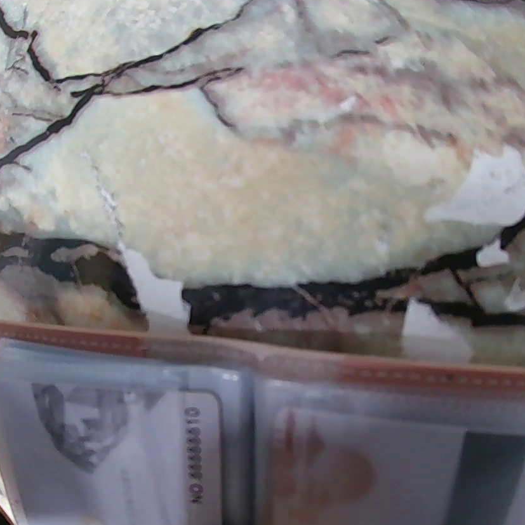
- Which horizontal direction in the frame leads the marble at (275, 138) to the white credit card at (113, 473)?
A. right
B. left
- B.
- On the screen, to get to the marble at (275, 138), which vertical direction does the white credit card at (113, 473) need to take?
A. up
B. down
- A.
